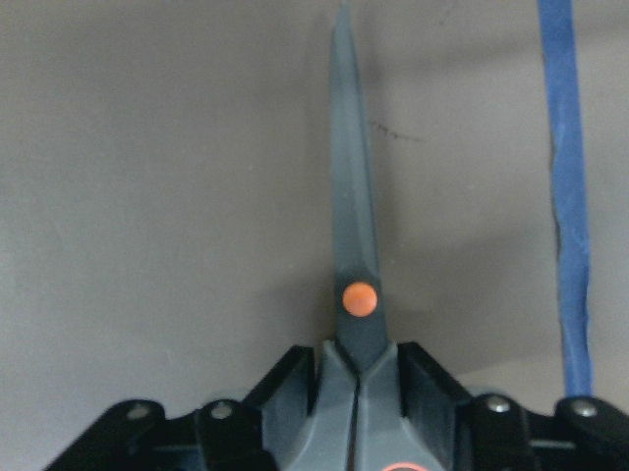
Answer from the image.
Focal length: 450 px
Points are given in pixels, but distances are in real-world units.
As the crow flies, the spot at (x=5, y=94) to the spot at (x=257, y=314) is 10.0 cm.
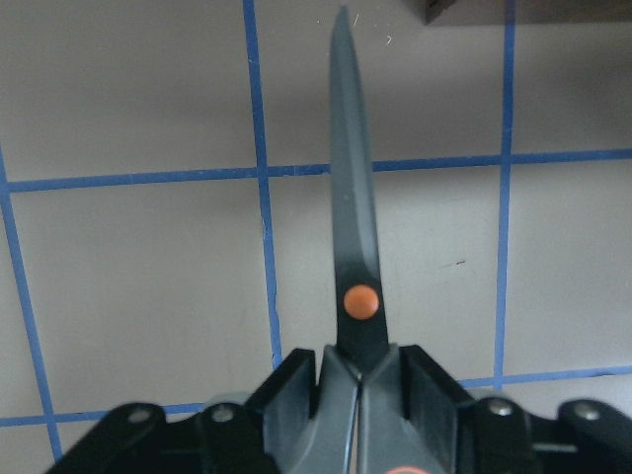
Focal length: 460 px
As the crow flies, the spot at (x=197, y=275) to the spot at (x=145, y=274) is 4.9 cm.
